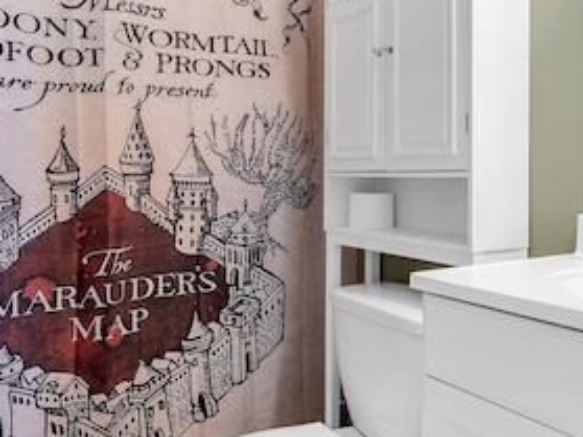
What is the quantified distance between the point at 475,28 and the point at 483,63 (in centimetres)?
8

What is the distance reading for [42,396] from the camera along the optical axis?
1605 millimetres

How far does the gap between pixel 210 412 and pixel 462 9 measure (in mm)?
1361

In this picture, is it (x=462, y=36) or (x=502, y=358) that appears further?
(x=462, y=36)

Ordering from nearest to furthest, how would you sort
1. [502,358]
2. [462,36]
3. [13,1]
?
1. [502,358]
2. [462,36]
3. [13,1]

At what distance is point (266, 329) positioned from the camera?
188cm

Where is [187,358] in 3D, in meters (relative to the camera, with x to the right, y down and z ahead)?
(-0.30, 0.41, 1.76)

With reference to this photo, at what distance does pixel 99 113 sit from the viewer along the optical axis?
64.0 inches

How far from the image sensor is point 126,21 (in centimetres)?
163

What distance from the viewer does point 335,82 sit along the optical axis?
167cm

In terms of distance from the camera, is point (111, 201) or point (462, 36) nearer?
point (462, 36)

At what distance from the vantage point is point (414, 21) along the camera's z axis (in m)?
1.36

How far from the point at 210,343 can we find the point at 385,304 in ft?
2.05

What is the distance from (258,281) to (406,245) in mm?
594

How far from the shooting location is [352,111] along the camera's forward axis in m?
1.61

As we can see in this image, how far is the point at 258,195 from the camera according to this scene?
1.84 meters

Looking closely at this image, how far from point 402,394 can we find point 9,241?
3.51 ft

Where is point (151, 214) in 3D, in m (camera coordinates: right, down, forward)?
(-0.39, -0.02, 1.69)

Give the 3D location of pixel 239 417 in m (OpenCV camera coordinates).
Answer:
(-0.15, 0.62, 1.84)

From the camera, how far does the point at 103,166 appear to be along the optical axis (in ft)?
5.37

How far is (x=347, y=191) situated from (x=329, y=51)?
1.43 ft

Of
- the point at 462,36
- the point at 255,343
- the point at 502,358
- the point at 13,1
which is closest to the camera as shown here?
the point at 502,358

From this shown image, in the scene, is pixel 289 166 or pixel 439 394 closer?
pixel 439 394
